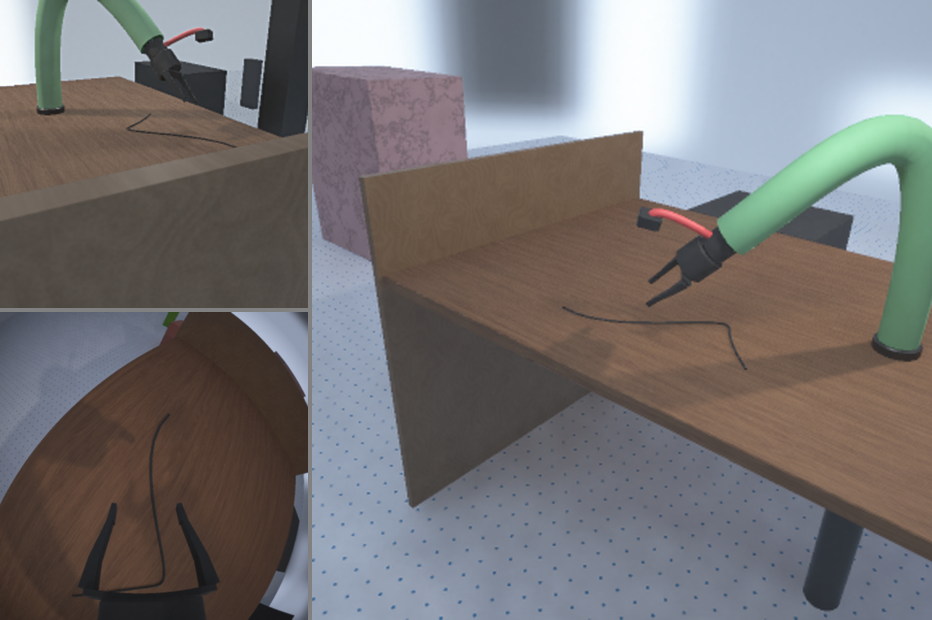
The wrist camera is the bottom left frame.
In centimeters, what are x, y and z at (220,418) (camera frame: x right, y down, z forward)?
(18.9, -13.2, 35.7)

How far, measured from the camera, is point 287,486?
19.26 inches

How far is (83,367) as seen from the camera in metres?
0.99

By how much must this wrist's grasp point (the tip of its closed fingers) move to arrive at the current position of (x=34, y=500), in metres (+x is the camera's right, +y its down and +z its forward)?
(-0.184, 0.013, 0.020)

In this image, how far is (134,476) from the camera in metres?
0.24

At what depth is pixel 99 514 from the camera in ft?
0.67

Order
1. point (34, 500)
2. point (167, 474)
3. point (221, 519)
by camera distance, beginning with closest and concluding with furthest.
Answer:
1. point (34, 500)
2. point (167, 474)
3. point (221, 519)

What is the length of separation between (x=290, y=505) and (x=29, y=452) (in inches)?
63.40

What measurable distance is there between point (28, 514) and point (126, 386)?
312 mm

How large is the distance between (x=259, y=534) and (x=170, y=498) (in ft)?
1.19

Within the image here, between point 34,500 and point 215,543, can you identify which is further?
point 215,543

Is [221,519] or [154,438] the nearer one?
[154,438]

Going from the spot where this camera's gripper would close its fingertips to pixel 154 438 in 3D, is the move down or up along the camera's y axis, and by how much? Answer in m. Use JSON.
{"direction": "up", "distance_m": 0.094}

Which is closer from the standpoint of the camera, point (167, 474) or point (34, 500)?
point (34, 500)

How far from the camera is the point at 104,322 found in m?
1.25

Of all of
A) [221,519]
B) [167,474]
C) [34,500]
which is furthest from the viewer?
[221,519]

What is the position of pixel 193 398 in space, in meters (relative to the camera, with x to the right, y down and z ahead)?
(0.107, -0.174, 0.334)

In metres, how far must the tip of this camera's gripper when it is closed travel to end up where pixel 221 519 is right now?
0.23

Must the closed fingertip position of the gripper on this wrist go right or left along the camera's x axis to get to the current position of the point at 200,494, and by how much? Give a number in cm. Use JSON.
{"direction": "right", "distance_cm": 10.4}

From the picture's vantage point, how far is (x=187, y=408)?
0.32 metres

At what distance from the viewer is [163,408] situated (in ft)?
0.95

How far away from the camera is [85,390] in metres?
0.96

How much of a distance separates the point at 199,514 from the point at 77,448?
26.0 centimetres

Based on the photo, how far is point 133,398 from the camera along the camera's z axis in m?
0.27

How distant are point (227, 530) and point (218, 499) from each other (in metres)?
0.09

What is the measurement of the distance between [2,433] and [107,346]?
137.1cm

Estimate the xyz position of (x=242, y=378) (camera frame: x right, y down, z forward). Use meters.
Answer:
(0.373, -0.351, 0.433)
